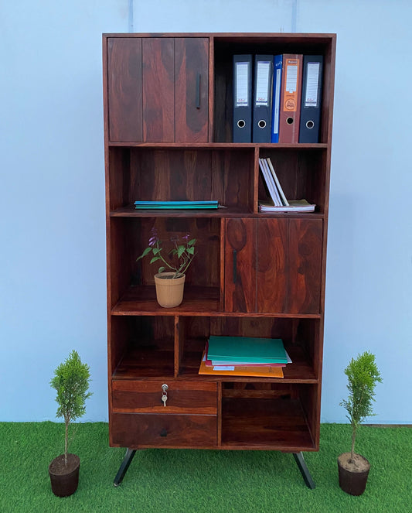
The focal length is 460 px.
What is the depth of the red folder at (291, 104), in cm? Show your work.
Endpoints: (293, 54), (288, 143)
Real span ~ 38.4 cm
Span in the image = sqrt((293 - 288)**2 + (143 - 54)**2) = 89 px
Depth = focal length * real span / span in the image = 460 * 38.4 / 89 = 198.5 cm
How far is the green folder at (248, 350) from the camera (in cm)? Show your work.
Endpoints: (207, 350), (285, 350)
Real span ~ 38.5 cm
Span in the image = 285 - 207 = 78 px
Depth = focal length * real span / span in the image = 460 * 38.5 / 78 = 227.1 cm
